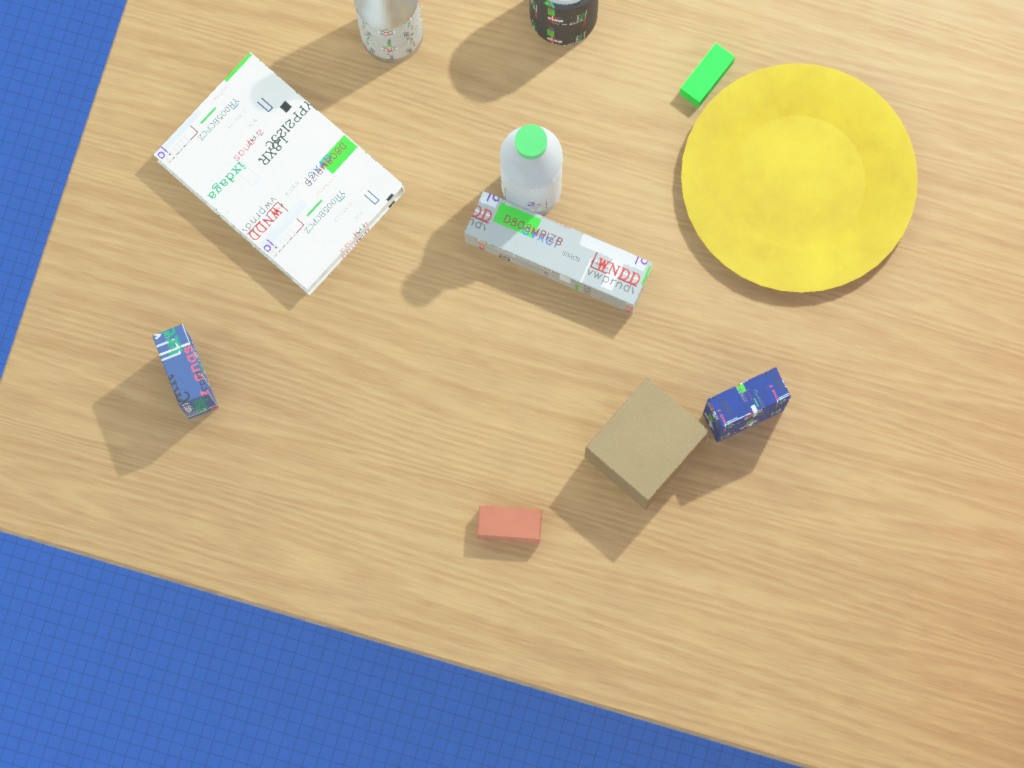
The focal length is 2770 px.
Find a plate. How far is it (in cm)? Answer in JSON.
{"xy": [799, 177], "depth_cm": 270.0}
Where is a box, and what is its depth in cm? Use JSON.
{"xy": [646, 443], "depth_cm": 259.2}
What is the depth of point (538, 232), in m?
2.66
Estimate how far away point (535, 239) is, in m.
2.65
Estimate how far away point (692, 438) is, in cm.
259.3
